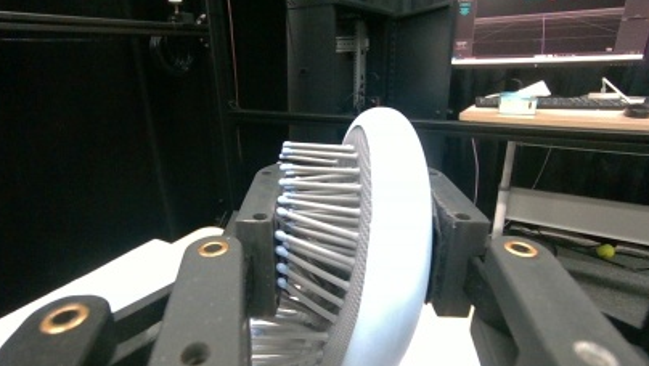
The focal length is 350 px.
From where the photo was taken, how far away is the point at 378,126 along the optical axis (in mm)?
93

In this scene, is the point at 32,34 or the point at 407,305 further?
the point at 32,34

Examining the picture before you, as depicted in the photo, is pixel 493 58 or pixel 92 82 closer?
pixel 92 82

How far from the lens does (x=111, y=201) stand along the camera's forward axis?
116.4 centimetres

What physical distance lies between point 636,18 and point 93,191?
5.963 ft

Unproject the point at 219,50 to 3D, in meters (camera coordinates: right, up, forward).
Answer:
(-0.393, 0.495, 1.295)

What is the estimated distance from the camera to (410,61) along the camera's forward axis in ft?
5.228

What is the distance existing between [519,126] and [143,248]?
914mm

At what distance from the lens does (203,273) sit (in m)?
0.065

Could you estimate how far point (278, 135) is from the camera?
1374 mm

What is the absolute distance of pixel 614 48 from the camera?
1166mm

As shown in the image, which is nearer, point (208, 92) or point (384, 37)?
point (208, 92)

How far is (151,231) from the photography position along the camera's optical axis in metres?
1.319

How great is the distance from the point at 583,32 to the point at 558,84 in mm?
201

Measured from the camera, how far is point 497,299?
6.6 cm

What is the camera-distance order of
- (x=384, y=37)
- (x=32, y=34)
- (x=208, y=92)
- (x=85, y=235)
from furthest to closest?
1. (x=384, y=37)
2. (x=208, y=92)
3. (x=85, y=235)
4. (x=32, y=34)

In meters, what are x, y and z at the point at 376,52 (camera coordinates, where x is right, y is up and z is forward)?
(0.276, 0.694, 1.856)

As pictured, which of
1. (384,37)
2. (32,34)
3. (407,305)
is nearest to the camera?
(407,305)

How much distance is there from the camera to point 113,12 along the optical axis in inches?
42.03

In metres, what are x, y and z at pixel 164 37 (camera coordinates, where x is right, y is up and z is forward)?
(-0.555, 0.505, 1.199)

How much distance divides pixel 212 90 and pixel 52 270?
0.801m

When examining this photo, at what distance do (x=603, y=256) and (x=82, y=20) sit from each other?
7.332 feet

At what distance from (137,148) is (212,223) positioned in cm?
49.9
